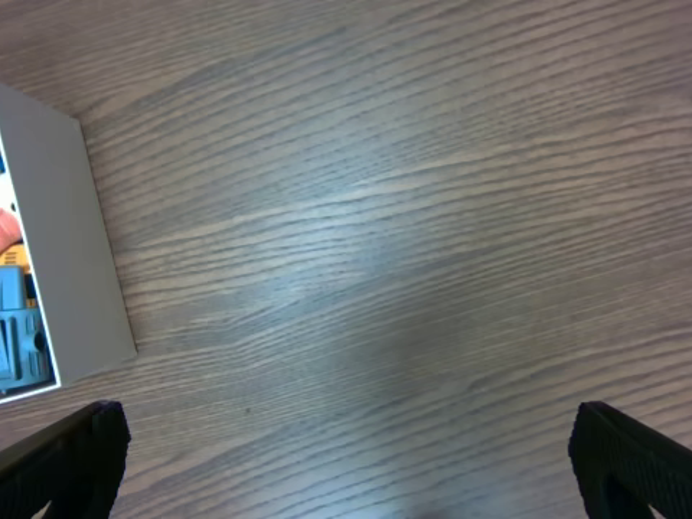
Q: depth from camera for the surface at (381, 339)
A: 352 mm
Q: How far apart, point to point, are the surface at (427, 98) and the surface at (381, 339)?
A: 184 mm
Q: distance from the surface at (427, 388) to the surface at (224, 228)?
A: 196 mm
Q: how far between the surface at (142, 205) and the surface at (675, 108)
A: 408 mm
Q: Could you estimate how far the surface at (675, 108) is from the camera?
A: 344 mm
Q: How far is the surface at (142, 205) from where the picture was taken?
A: 360 mm
